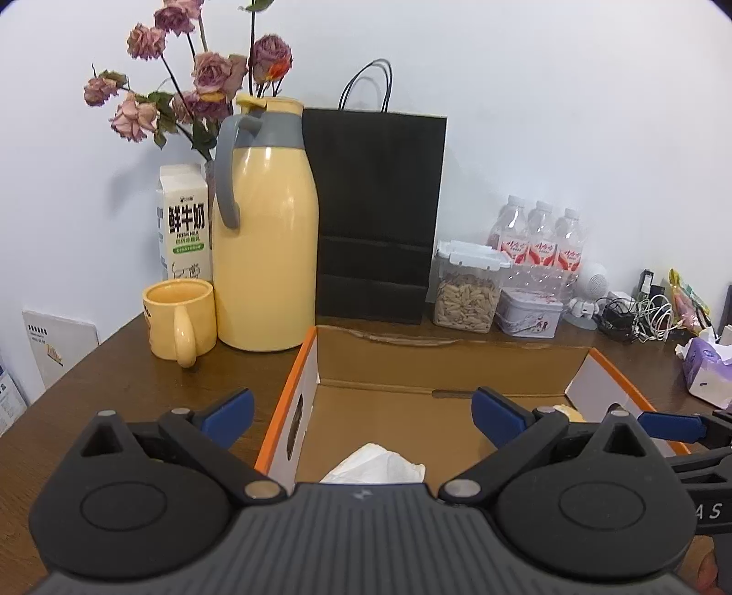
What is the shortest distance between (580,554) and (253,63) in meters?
0.519

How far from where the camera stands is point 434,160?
0.460 m

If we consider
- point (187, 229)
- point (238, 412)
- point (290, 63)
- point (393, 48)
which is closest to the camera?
point (238, 412)

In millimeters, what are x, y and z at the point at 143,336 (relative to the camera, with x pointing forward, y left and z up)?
(415, 315, -43)

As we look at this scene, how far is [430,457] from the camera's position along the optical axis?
0.277 meters

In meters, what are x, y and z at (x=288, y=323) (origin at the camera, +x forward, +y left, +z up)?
(0.424, 0.095, -0.022)

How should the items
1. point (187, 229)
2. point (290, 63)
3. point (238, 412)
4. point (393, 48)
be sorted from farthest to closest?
point (393, 48), point (187, 229), point (290, 63), point (238, 412)

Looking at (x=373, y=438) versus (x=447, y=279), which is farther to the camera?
(x=447, y=279)

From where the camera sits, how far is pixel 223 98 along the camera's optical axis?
365mm

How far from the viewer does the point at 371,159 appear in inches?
18.67

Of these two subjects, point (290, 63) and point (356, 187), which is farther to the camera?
point (356, 187)

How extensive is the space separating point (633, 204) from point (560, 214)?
0.214 meters

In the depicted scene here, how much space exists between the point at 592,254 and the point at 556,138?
0.840 feet

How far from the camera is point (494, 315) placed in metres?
0.576

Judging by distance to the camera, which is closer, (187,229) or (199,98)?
(199,98)

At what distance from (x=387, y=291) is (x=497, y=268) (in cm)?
17.4

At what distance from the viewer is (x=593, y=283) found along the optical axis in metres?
0.570

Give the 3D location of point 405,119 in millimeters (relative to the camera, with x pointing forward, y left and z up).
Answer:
(445, -60, 274)

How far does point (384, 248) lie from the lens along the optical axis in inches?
20.32

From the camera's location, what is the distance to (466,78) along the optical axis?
505 millimetres

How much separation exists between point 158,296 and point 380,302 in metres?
0.333

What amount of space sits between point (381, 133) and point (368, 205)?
0.370 ft

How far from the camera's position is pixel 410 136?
453mm
